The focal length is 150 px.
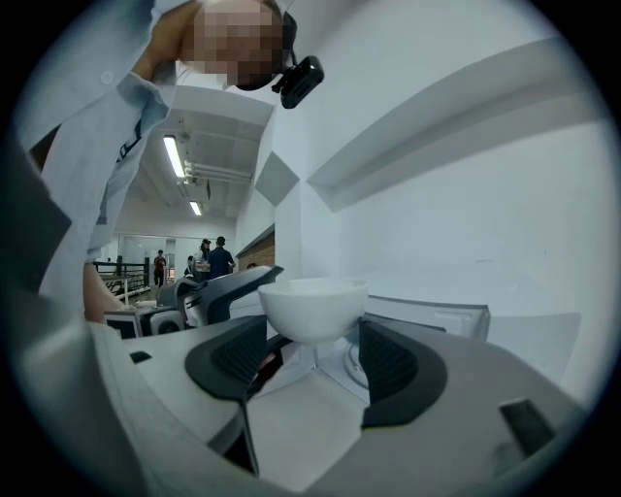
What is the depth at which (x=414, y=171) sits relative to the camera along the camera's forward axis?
388mm

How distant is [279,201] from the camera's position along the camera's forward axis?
2.961ft

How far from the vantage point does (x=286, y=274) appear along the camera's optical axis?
75.1 cm

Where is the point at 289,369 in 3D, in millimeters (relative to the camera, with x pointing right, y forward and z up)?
(-52, 291, -301)

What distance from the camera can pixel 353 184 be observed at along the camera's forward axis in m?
0.619

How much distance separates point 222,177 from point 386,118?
3.038 metres

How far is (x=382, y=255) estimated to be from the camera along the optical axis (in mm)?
494

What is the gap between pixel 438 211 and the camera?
0.336 m

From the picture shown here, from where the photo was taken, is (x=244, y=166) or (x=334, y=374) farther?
(x=244, y=166)

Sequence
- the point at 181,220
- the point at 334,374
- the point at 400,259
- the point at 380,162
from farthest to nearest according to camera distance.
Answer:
the point at 181,220 → the point at 380,162 → the point at 400,259 → the point at 334,374

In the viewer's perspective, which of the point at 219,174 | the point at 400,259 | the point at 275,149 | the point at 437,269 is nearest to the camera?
the point at 437,269

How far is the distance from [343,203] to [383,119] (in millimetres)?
389

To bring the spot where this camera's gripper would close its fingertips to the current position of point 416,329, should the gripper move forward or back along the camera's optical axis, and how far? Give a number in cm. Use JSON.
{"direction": "back", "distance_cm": 4.8}

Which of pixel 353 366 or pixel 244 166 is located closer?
pixel 353 366

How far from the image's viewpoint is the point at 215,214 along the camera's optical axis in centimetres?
429.9

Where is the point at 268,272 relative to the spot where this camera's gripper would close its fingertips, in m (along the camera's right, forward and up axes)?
(-0.033, 0.025, 0.028)

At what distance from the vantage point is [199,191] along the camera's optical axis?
110.41 inches

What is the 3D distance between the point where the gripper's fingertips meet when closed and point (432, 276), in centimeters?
43.0

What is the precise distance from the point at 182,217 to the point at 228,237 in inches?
66.77

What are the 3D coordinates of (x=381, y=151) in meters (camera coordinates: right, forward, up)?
(0.271, 0.472, 0.358)

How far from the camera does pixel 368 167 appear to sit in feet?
1.801

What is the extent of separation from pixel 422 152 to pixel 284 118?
0.736m

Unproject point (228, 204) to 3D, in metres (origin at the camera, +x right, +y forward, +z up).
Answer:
(-2.446, 3.929, 1.224)

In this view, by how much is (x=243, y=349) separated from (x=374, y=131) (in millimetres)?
576

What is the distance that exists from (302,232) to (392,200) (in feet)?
1.243

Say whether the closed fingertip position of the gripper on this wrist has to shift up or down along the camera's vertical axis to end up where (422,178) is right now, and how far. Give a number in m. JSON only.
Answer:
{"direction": "up", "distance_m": 0.264}

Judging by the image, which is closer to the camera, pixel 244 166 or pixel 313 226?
pixel 313 226
